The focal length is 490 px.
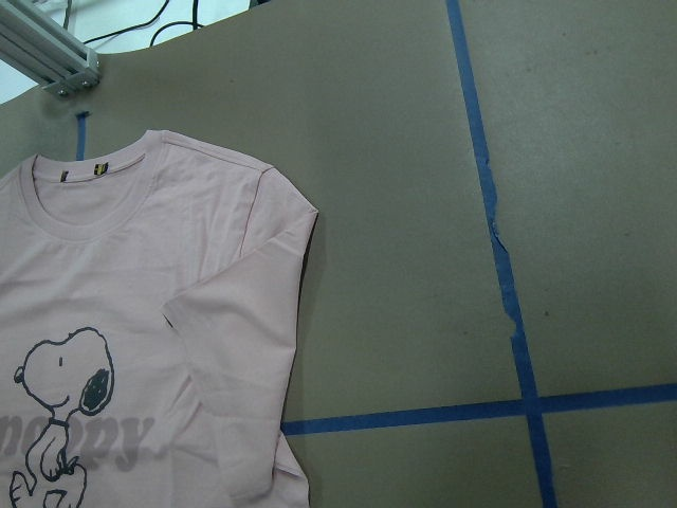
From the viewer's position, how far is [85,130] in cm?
52.9

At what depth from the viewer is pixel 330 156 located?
41.8 cm

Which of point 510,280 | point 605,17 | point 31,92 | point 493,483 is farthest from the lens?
point 31,92

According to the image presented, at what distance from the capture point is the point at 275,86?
0.457m

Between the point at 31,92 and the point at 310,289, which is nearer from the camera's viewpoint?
the point at 310,289

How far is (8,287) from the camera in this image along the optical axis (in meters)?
0.505

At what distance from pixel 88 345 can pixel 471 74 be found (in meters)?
0.412

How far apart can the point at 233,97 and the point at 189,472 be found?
33.4cm

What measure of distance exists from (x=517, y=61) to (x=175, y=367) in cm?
37.3

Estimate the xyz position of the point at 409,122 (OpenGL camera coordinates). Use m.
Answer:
(0.057, 0.107, -0.401)

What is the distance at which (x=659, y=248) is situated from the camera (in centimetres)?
31.6

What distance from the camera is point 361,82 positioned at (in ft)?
1.400

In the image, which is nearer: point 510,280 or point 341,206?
point 510,280

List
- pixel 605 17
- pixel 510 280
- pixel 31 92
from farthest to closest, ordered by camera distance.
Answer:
pixel 31 92
pixel 605 17
pixel 510 280

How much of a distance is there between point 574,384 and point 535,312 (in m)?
0.051

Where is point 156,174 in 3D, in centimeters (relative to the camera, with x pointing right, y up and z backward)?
(-17.9, 7.6, -47.7)

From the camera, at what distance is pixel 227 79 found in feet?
1.571

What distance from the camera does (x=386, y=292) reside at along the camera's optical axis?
0.369 meters

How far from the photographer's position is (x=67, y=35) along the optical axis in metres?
0.491

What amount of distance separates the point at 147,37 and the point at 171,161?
0.325m

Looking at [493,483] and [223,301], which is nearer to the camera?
[493,483]

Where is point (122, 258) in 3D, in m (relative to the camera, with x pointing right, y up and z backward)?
(-0.206, -0.006, -0.464)

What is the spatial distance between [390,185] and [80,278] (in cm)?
31.4
